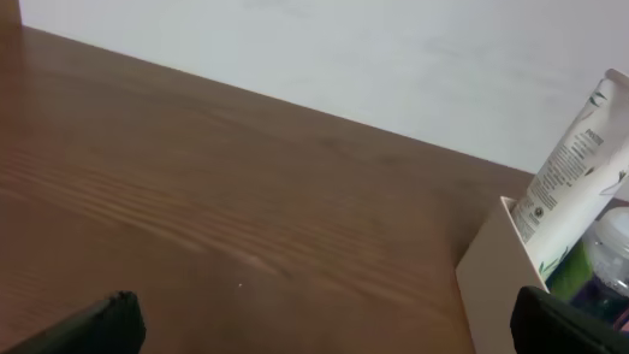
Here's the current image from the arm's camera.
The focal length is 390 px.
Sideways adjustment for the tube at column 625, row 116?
Right by 19.9 cm.

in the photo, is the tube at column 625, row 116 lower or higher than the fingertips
Higher.

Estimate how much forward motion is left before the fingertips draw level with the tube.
About 16.8 cm.

